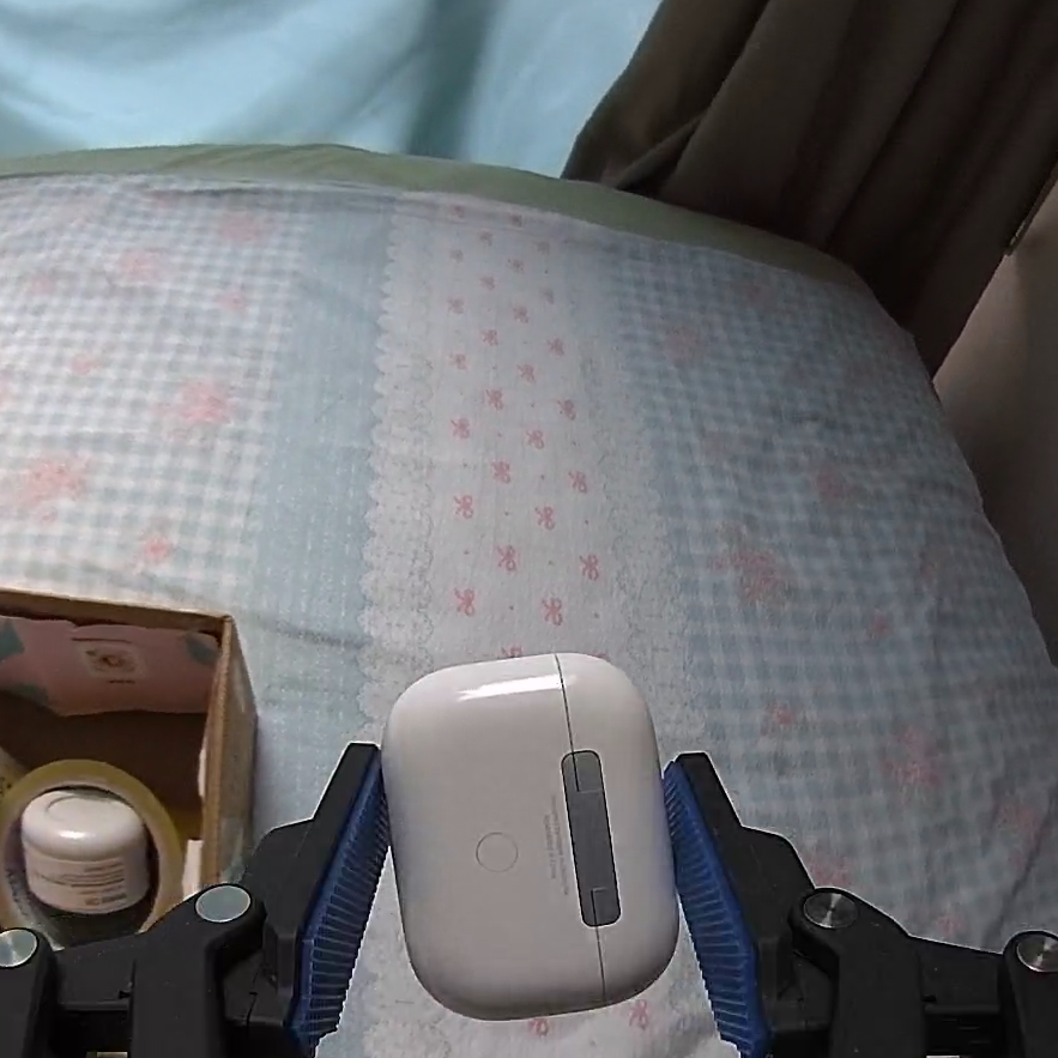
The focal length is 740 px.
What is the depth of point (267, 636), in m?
0.36
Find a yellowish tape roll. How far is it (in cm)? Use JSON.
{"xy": [6, 889], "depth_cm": 23.1}
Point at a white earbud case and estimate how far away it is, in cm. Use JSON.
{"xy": [519, 771], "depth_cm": 10.4}
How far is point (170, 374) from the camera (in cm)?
42.7
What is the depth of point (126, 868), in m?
0.25
